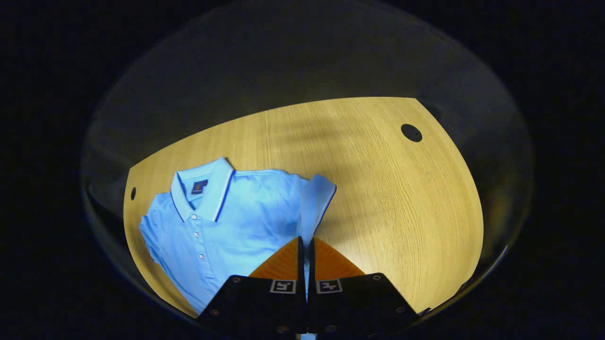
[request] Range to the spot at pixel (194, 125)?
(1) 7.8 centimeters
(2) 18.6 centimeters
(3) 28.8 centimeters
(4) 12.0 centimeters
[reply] (3)
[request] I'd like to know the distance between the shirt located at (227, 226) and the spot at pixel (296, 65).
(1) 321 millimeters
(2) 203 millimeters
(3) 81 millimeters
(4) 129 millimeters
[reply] (1)
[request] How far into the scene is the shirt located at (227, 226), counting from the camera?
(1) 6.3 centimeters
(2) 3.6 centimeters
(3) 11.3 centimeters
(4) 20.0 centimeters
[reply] (4)
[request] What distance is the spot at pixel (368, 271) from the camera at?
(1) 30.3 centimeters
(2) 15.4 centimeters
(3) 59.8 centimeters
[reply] (2)
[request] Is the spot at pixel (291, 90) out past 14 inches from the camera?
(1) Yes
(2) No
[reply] (2)
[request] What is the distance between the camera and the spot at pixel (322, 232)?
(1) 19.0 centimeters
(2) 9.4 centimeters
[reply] (1)
